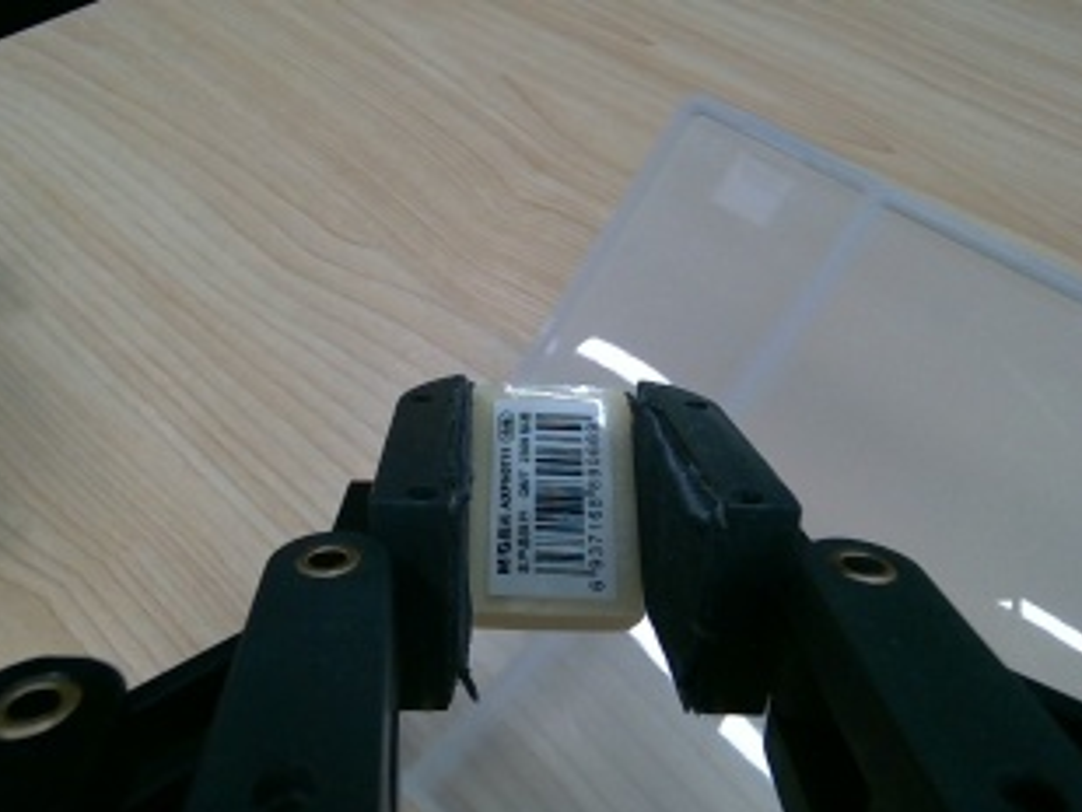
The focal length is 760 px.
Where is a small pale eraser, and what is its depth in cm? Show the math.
Location: (555, 530)
Edge pixels: (556, 386), (556, 628)
Span in pixels = 628 - 386 = 242 px
True span: about 3.0 cm
Depth = focal length * true span / span in pixels = 760 * 3.0 / 242 = 9.4 cm
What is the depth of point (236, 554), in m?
0.167
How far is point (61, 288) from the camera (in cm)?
21.2
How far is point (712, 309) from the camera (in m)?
0.213
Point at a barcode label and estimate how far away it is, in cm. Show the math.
Location: (548, 467)
Edge pixels: (551, 400), (551, 596)
Span in pixels = 596 - 400 = 196 px
True span: about 2.5 cm
Depth = focal length * true span / span in pixels = 760 * 2.5 / 196 = 9.7 cm
